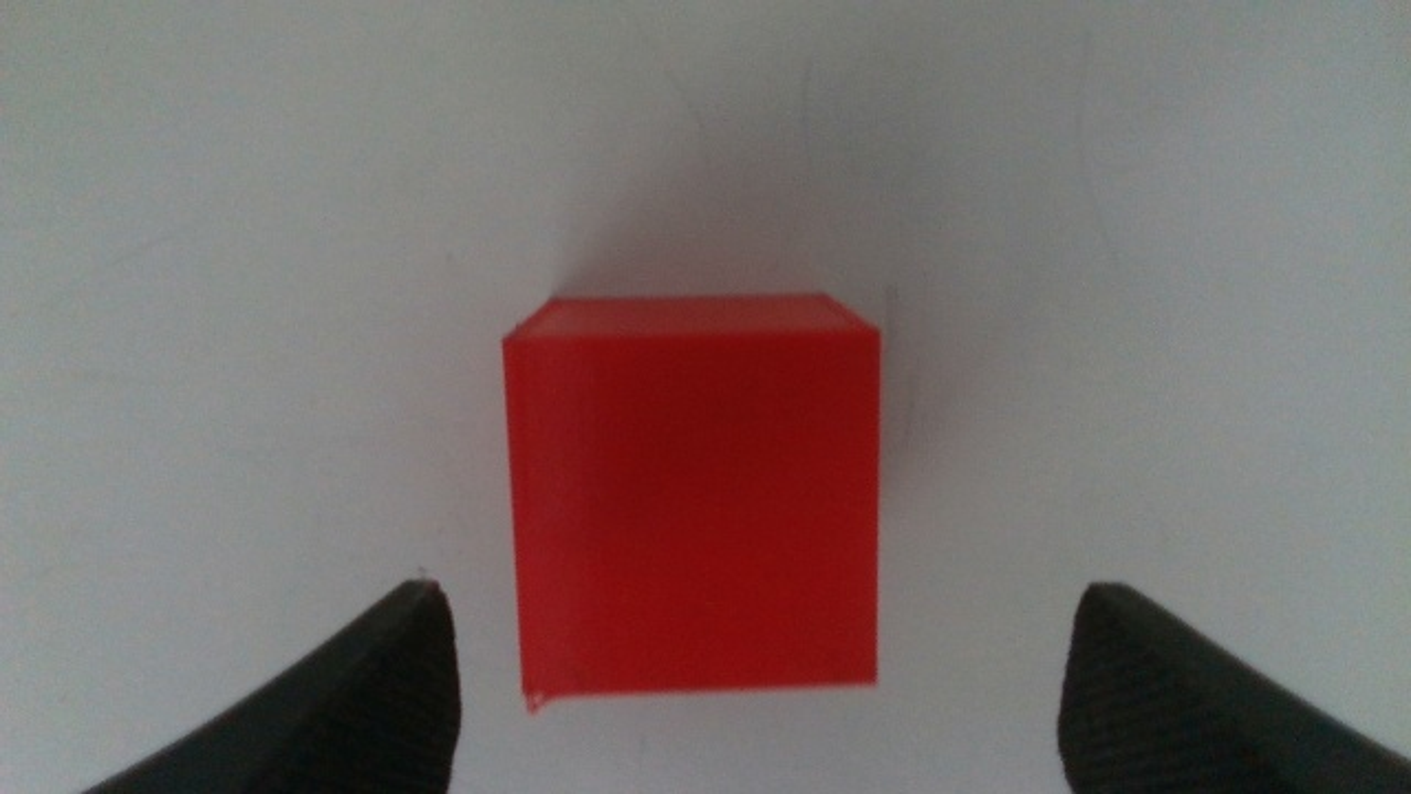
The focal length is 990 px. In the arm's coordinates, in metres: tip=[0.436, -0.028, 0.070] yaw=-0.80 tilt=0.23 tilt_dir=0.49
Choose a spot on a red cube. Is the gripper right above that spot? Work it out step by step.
Red cube: at (695, 506)
Where the gripper would land: (742, 635)
Offset right in the picture ≈ -0.007 m
Offset up in the picture ≈ 0.018 m
Picture right, in the arm's axes = (cos(yaw), sin(yaw)) = (cos(-0.80), sin(-0.80)) = (0.697, -0.717)
Picture up, in the arm's axes = (-sin(yaw), cos(yaw)) = (0.717, 0.697)
Move = offset right × picture right + offset up × picture up = -0.007 × (0.697, -0.717) + 0.018 × (0.717, 0.697) = (0.008, 0.018) m
Target = tip + move = (0.436, -0.028) + (0.008, 0.018) = (0.444, -0.010) m
Distance to move = √(0.008² + 0.018²) = 0.01970 m
Lined up (within 0.02 m)? 0.01970 < 0.02, so yes
